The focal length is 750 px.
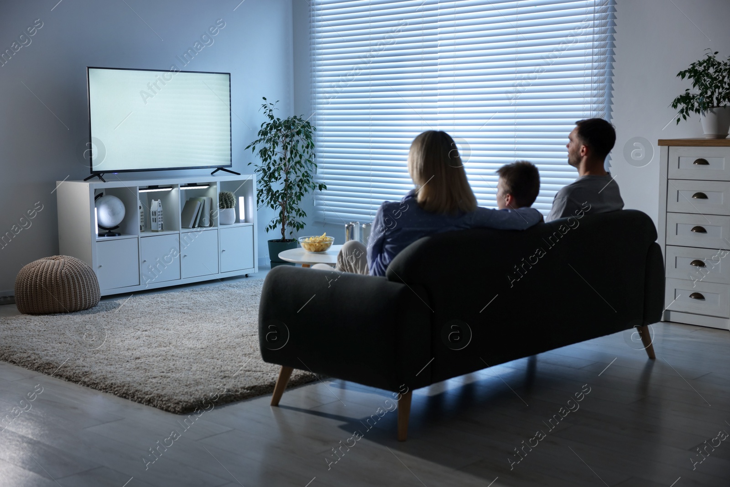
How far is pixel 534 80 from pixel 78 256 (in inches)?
135

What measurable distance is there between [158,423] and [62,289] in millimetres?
2217

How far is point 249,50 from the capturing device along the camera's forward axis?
255 inches

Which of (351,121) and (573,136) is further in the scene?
(351,121)

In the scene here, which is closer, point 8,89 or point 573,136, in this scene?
point 573,136

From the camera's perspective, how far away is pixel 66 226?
5.23m

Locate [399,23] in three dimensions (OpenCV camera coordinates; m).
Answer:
(0.28, -1.79, 6.12)

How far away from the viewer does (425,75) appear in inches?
235

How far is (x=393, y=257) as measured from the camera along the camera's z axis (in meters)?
2.74

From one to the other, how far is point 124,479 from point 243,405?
77 cm

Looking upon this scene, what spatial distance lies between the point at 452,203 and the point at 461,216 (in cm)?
6

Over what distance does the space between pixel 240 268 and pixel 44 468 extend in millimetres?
3722

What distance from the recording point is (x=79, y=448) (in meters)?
2.56

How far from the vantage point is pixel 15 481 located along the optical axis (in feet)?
7.50

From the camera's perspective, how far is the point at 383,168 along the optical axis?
638cm

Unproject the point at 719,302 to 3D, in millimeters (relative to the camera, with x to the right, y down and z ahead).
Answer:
(2047, 340, 4344)

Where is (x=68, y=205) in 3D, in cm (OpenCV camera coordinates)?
(-205, -26, 519)

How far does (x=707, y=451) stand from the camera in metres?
2.54

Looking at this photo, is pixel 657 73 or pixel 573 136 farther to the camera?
pixel 657 73

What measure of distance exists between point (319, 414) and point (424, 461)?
591mm

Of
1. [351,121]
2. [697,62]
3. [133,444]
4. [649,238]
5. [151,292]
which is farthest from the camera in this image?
[351,121]

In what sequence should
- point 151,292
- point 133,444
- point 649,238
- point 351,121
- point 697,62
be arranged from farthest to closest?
point 351,121
point 151,292
point 697,62
point 649,238
point 133,444

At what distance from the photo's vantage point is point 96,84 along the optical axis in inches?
204
